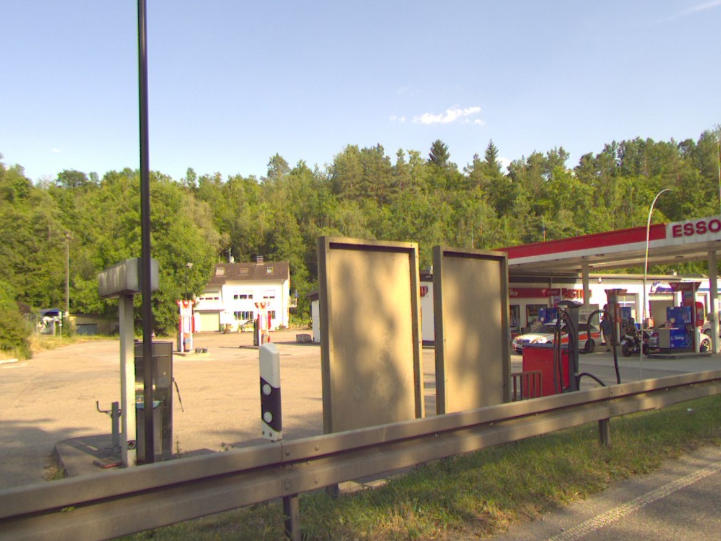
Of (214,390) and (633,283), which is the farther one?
(633,283)

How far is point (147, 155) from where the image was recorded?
4.39 meters

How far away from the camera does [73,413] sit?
487 inches

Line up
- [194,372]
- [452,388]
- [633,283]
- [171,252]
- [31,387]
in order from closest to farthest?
1. [452,388]
2. [31,387]
3. [194,372]
4. [633,283]
5. [171,252]

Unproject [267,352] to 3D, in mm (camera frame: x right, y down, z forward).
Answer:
(-549, 462, 3577)

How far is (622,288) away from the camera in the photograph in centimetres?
3649

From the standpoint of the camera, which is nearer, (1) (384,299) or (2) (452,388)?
(1) (384,299)

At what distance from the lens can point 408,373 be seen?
592 centimetres

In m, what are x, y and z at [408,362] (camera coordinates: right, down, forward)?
(0.46, 0.86, 5.93)

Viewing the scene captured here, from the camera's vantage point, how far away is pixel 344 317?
5.38 metres

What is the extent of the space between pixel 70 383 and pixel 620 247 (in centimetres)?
2297

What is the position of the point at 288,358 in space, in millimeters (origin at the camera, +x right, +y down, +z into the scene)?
(-419, 493, 3525)

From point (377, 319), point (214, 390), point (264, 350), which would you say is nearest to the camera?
point (264, 350)

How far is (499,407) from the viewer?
12534 mm

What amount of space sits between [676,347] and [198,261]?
5110 cm

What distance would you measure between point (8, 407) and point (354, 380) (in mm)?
11505

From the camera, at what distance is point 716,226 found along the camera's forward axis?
24666 millimetres

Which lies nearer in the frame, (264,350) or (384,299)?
(264,350)

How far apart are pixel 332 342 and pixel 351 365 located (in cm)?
38

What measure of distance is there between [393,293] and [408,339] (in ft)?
1.54

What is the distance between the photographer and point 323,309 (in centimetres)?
518

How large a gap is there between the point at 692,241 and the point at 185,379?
22234 mm

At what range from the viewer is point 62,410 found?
495 inches
